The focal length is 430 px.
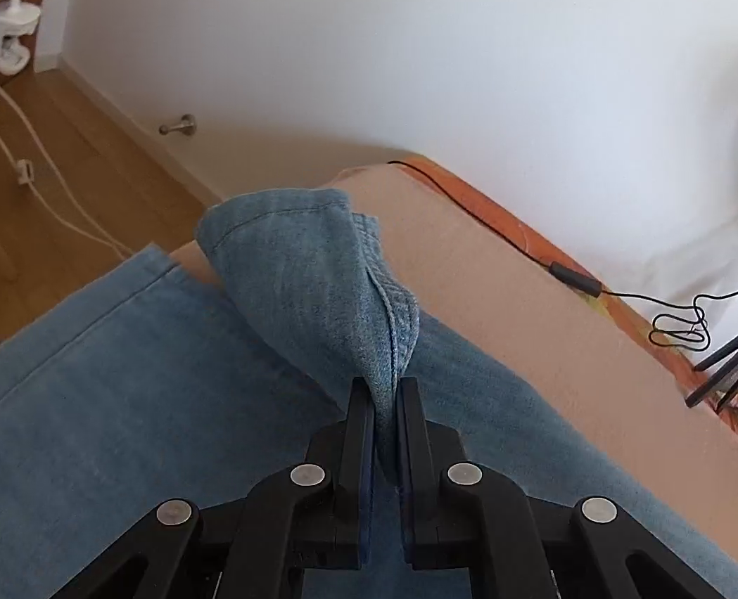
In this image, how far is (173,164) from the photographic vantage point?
806 mm

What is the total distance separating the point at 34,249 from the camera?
1.842 ft

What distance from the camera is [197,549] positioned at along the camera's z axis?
6.3 cm

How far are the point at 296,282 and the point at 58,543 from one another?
14.9 centimetres

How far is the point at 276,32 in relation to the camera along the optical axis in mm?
565

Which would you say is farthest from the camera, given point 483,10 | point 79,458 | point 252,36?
point 252,36

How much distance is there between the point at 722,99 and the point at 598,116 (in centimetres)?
16.3

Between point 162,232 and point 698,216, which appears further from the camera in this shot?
point 162,232

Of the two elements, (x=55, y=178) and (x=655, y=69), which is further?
(x=55, y=178)

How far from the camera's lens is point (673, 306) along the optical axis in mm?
471

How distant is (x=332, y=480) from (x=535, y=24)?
0.519 meters

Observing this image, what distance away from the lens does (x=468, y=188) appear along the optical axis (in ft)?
1.757

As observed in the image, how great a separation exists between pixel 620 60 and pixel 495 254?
276 mm

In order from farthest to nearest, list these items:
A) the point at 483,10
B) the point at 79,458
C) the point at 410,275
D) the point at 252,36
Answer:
the point at 252,36, the point at 483,10, the point at 410,275, the point at 79,458

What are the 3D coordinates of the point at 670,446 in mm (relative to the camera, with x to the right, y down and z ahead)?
(286, 145, 327)

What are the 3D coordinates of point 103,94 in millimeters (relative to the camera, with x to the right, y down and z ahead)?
(-668, -496, 843)

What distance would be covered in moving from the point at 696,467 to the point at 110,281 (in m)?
0.518

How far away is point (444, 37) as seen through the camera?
1.521ft

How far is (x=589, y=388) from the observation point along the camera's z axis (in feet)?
1.093

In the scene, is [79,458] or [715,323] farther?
[715,323]

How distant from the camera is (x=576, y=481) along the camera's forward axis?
0.190 meters

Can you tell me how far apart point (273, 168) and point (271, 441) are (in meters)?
0.581

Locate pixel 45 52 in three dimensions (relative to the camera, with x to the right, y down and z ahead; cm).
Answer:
(-94.4, -68.9, 83.4)
